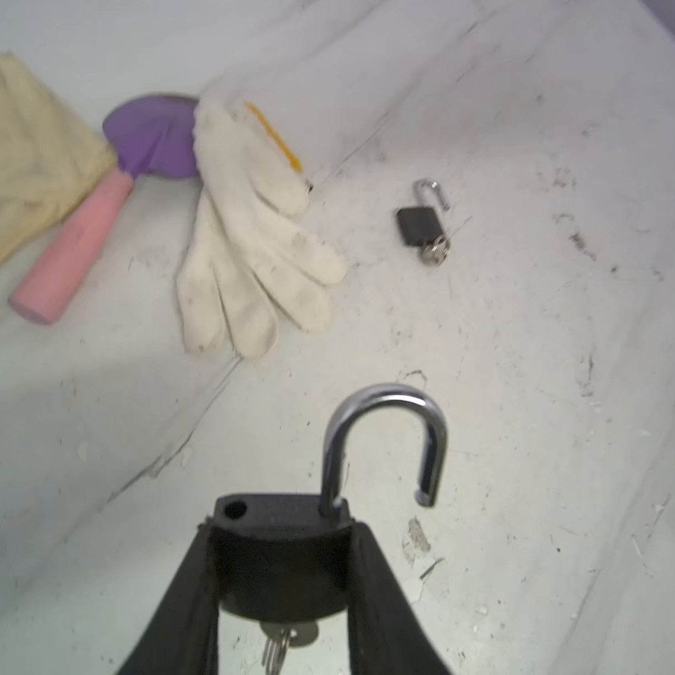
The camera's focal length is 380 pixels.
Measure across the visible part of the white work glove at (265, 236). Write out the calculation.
Actual size ~ 15.8 cm
Opposite edges: (252, 358), (276, 145)
Apparent size = sqrt((276 - 252)**2 + (358 - 145)**2) = 214 px
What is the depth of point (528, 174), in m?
0.351
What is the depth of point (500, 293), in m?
0.295
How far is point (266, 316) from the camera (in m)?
0.243
